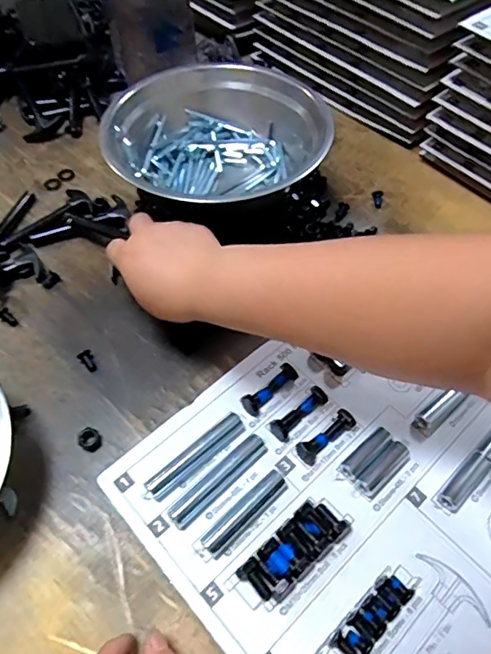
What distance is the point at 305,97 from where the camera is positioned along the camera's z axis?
0.499m

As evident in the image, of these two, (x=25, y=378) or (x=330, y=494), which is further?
(x=25, y=378)

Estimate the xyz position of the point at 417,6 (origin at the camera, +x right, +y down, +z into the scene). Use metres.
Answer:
(0.177, -0.328, 0.513)

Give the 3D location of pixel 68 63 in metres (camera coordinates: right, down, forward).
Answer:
(-0.218, -0.325, 0.618)

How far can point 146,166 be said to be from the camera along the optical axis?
0.505m

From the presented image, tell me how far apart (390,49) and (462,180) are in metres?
0.170

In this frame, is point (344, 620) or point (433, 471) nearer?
point (344, 620)

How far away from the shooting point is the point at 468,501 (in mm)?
381

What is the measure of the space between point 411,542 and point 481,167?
1.339 ft

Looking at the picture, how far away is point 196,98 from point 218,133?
0.042 m

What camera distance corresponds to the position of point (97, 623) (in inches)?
13.22

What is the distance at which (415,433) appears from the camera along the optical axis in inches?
16.13

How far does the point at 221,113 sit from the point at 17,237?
0.828 feet

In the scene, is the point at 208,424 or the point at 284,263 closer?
the point at 284,263

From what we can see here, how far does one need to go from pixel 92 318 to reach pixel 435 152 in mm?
434

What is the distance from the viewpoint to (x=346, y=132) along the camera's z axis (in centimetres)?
64.1

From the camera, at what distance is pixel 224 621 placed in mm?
333

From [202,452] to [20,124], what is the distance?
1.620 ft

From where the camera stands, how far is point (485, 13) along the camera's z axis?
48.3 centimetres

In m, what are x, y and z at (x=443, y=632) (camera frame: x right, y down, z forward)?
(0.131, 0.203, 0.332)

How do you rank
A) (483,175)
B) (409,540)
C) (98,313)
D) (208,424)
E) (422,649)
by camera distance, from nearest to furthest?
(422,649) < (409,540) < (208,424) < (98,313) < (483,175)

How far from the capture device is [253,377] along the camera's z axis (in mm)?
436

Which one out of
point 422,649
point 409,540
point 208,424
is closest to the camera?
point 422,649
